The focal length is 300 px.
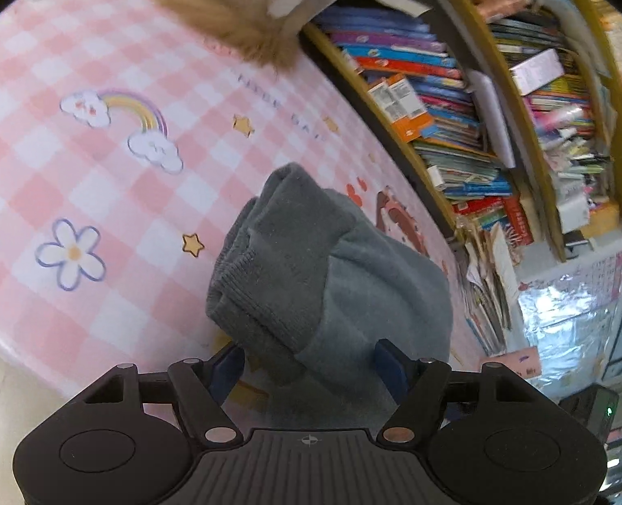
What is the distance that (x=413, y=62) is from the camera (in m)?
0.52

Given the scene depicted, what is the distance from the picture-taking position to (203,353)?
15.6 cm

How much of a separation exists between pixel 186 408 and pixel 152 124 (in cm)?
19.4

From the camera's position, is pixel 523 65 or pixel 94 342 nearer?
pixel 94 342

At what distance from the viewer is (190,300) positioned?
0.538ft

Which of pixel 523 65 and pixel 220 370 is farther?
pixel 523 65

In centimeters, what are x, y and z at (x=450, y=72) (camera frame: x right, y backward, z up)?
(29.2, -51.3, 38.8)

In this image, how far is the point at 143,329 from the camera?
0.444ft

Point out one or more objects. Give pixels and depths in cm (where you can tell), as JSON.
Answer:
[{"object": "grey fleece garment", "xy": [331, 268]}, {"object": "pink checked tablecloth", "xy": [106, 175], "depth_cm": 14.5}, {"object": "fluffy brown plush toy", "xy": [245, 28], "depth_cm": 29.9}, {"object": "crowded bookshelf", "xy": [452, 113], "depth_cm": 57.4}]

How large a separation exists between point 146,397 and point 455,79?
2.324 ft

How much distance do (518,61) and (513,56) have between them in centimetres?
1.6

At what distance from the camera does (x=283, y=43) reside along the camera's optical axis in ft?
1.19

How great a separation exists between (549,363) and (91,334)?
103.80 inches

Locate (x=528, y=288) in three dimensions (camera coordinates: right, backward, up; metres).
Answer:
(0.688, -0.776, -0.100)

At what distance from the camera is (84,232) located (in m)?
0.13

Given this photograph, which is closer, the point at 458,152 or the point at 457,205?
the point at 458,152

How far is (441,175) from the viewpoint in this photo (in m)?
0.69

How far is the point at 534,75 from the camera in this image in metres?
0.43
